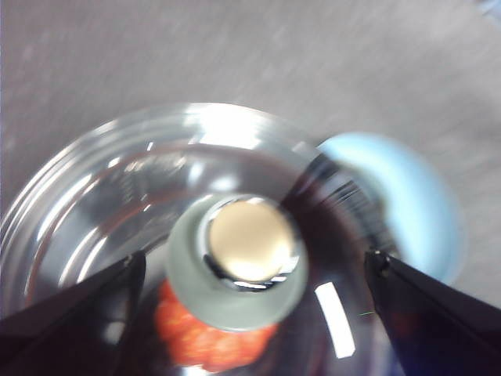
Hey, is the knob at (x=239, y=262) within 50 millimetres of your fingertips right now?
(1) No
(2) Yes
2
